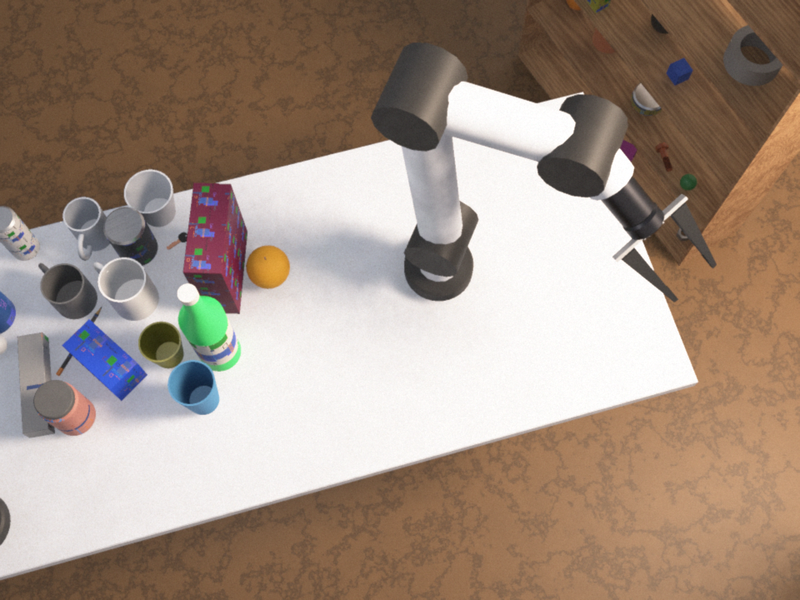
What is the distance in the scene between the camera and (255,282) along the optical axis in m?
1.81

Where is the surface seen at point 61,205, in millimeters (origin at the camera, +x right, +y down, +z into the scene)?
(-894, -250, 2644)

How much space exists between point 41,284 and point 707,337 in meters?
1.60

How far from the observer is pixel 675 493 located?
238.3 cm

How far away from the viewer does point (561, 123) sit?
1344 mm

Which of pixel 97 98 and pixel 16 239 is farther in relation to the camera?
pixel 97 98

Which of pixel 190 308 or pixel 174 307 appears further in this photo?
pixel 174 307

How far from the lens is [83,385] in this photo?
1.79 meters

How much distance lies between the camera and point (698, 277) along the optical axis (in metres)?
2.57

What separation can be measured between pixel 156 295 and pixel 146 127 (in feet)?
3.41

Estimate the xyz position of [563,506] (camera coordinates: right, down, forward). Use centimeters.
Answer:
(38.8, 48.9, 237.3)

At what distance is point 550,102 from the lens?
6.525ft

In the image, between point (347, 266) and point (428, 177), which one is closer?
point (428, 177)

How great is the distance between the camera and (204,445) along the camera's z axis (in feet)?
5.75

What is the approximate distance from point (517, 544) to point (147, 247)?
3.673ft

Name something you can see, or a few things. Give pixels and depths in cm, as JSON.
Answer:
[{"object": "box", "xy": [105, 359], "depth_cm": 172.6}]

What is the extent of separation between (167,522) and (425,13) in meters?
1.72

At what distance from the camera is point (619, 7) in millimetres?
2346
